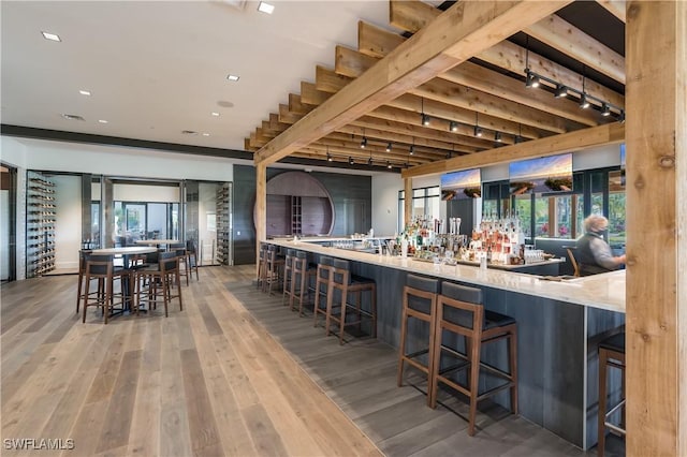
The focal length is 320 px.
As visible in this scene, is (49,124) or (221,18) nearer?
(221,18)

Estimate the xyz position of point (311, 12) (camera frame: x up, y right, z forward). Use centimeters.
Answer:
(189, -28, 277)

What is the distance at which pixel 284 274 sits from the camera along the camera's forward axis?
5523 millimetres

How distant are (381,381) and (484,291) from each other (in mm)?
1158

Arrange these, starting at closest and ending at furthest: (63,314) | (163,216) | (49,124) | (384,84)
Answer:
(384,84) → (63,314) → (49,124) → (163,216)

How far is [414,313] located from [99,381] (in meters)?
2.73

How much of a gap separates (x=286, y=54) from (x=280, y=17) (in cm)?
65

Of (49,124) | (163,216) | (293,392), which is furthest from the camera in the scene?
(163,216)

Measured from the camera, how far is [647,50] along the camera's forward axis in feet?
4.41

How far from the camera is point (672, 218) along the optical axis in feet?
4.19

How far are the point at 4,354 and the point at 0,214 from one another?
5628 millimetres

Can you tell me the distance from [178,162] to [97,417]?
800 centimetres

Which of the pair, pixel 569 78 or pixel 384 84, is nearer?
pixel 384 84

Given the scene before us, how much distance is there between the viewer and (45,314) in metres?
4.57

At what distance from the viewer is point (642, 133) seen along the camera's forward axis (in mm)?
1360

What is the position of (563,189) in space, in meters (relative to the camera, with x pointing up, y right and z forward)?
(0.85, 4.74, 6.84)

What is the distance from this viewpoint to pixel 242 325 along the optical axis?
416cm

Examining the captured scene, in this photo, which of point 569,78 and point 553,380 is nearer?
point 553,380

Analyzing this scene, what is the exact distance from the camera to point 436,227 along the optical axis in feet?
14.3

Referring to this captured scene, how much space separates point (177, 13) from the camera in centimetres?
279

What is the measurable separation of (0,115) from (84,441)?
256 inches

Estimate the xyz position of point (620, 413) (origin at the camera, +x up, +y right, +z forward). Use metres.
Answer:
(-1.22, 1.83, 2.09)

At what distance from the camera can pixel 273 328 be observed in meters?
4.04
